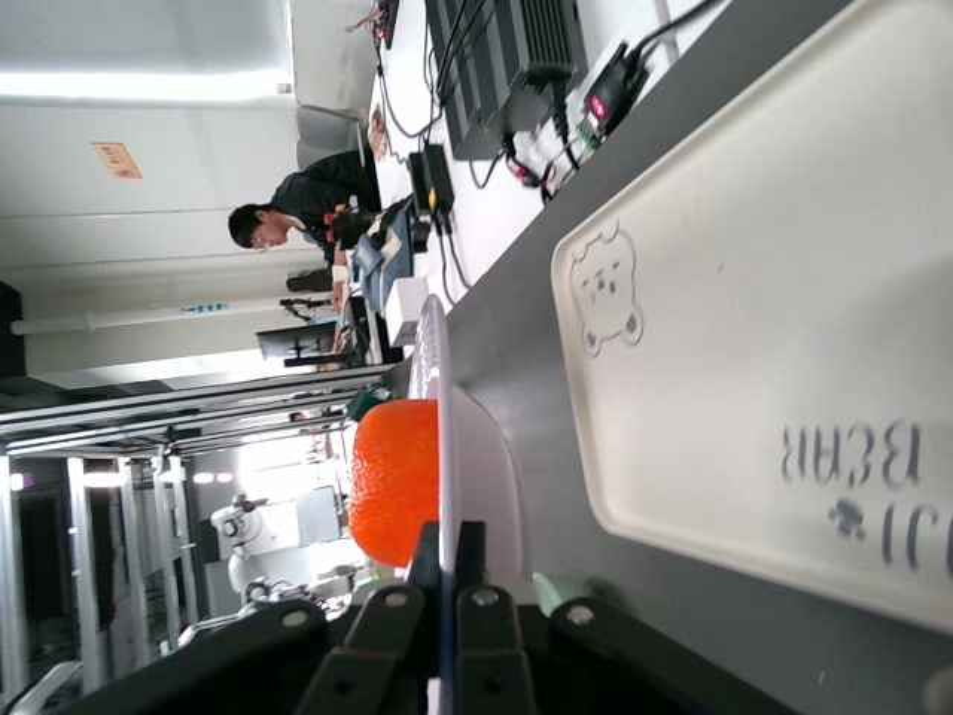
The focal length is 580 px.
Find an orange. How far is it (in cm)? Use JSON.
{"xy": [395, 468], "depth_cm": 19.7}
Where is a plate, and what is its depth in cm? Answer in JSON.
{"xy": [755, 298], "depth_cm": 32.9}
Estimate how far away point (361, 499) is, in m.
0.202
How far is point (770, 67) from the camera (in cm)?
30.3
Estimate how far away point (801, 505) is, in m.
0.314
